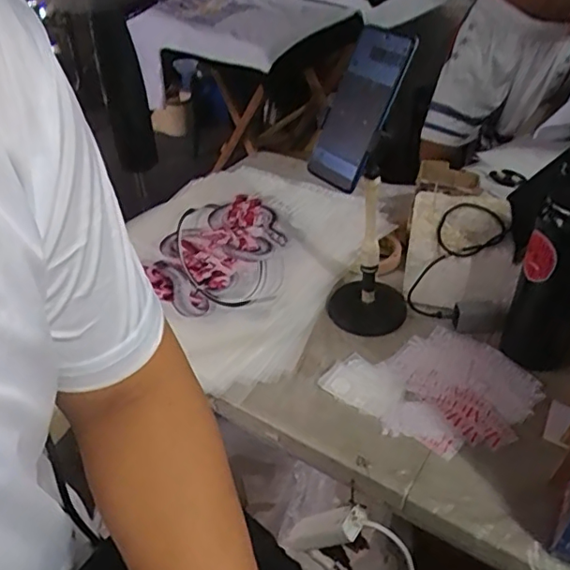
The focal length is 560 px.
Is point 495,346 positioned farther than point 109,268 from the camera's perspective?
Yes

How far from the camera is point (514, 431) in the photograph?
0.637m

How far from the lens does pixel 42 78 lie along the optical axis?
0.233m

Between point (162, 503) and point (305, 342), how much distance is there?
0.463 metres

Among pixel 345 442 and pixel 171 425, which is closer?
pixel 171 425

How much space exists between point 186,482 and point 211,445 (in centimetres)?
2.6

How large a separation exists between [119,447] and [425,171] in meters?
0.827

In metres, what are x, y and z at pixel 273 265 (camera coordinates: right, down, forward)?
(-0.019, -0.031, 0.898)

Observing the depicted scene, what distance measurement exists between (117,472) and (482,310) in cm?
58.2

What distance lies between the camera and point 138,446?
33.0cm

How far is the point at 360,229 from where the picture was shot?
104.8 cm

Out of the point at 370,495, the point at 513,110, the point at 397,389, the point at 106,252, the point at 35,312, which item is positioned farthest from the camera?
the point at 513,110

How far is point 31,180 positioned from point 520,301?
670 mm

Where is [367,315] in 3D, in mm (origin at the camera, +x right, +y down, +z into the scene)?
(119, 44, 800)

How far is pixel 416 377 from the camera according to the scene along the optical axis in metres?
0.708

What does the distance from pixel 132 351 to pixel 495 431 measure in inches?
18.66

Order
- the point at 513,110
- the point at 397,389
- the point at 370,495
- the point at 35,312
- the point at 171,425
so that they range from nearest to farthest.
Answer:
the point at 35,312 → the point at 171,425 → the point at 370,495 → the point at 397,389 → the point at 513,110

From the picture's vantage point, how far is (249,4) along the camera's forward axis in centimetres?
210.1

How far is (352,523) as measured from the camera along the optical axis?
0.643 metres

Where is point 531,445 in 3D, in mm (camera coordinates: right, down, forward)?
(278, 182, 629)

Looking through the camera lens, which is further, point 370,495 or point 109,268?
point 370,495

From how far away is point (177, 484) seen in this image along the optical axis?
0.325 meters

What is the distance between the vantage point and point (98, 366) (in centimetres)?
31.2
